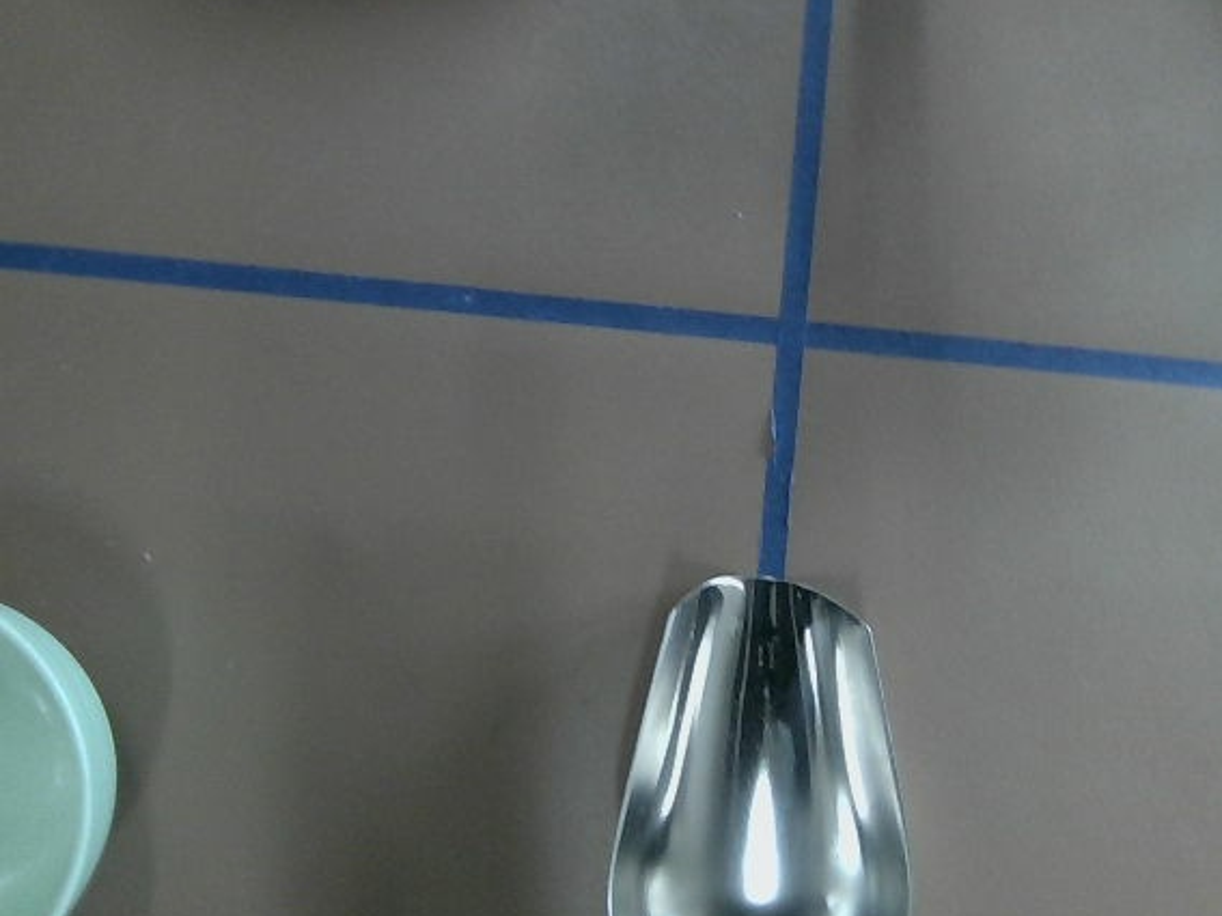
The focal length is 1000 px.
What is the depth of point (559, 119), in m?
0.367
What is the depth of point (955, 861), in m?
0.356
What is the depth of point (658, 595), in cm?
35.7
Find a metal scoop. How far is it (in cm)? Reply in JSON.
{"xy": [759, 854], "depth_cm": 32.6}
